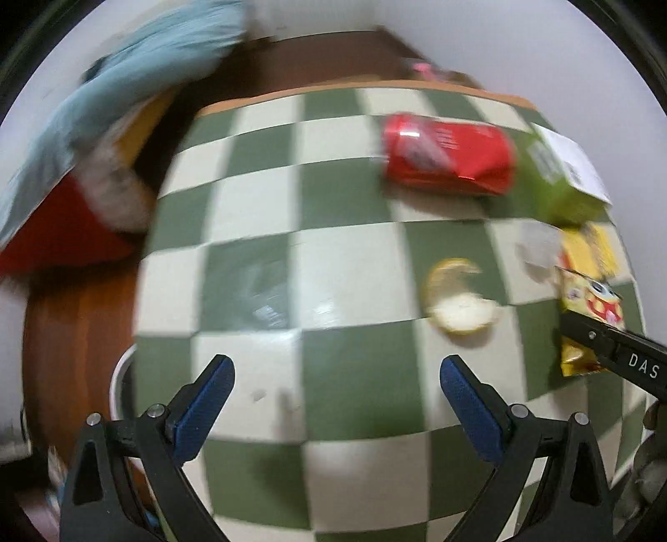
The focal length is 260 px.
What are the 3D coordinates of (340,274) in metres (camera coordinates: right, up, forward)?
(0.003, 0.007, 0.188)

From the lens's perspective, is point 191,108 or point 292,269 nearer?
point 292,269

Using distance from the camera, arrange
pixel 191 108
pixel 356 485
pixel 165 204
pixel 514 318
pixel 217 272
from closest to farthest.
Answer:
pixel 356 485 < pixel 514 318 < pixel 217 272 < pixel 165 204 < pixel 191 108

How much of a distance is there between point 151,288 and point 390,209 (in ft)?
0.75

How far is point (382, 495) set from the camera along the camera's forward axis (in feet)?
0.43

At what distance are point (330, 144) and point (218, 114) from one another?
0.21 meters

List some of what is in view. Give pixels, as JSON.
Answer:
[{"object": "bin", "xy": [119, 384]}]

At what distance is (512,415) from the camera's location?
6.3 centimetres

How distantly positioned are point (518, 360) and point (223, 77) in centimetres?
211.0

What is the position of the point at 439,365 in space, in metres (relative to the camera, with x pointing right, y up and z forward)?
(0.070, -0.056, 0.160)

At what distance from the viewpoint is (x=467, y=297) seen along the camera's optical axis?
174mm

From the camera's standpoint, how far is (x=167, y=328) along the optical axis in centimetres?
18.2

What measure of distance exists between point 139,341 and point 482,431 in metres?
0.26

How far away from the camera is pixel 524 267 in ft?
0.59

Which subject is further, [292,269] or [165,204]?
[165,204]

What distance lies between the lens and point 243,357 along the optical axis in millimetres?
171

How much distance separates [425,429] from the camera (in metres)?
0.14

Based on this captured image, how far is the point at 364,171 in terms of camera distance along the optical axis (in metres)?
0.22
